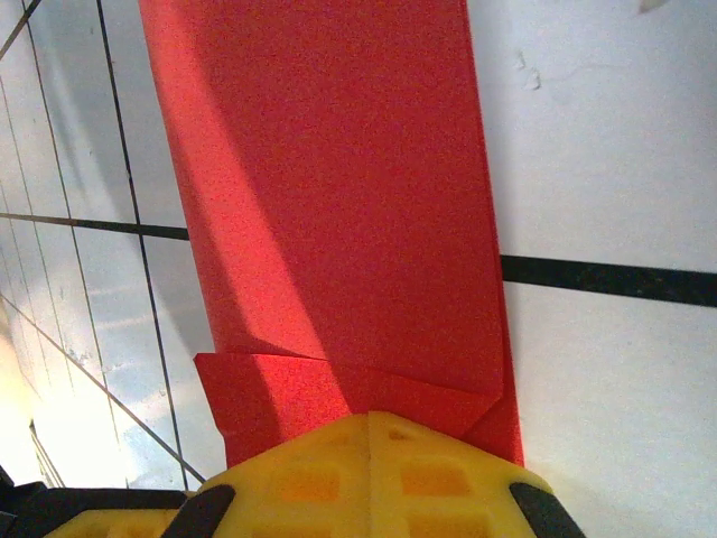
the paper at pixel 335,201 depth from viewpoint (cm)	8.7
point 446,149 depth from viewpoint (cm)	6.8
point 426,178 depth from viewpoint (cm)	7.1
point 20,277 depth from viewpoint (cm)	39.9
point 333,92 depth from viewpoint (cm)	8.1
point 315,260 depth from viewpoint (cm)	9.5
